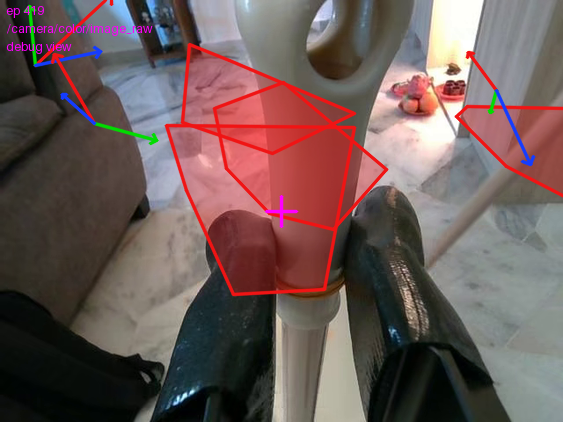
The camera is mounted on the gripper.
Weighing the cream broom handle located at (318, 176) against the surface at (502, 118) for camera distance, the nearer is the cream broom handle located at (318, 176).
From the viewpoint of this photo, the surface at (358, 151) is 7.6 centimeters away.
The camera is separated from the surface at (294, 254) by 9.1 centimeters.
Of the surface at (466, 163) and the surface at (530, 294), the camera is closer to the surface at (530, 294).
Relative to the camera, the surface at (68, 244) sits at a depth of 84.8 centimeters.
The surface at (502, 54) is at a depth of 95.1 centimeters.
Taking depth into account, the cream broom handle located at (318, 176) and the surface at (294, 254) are 2.5 centimeters apart.
